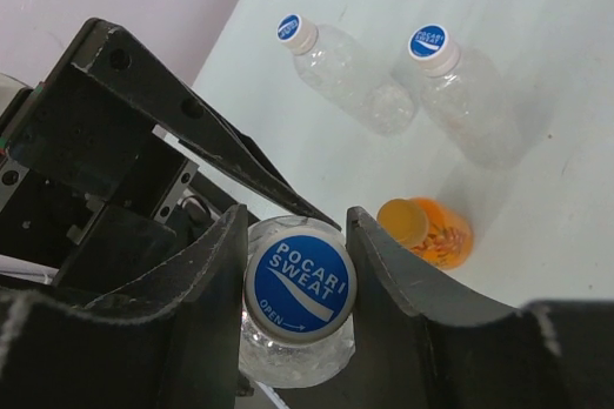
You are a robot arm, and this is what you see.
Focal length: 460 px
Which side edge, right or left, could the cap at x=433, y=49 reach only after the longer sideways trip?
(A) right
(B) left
(B) left

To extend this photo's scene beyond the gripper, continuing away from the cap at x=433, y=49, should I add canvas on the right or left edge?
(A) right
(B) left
(B) left

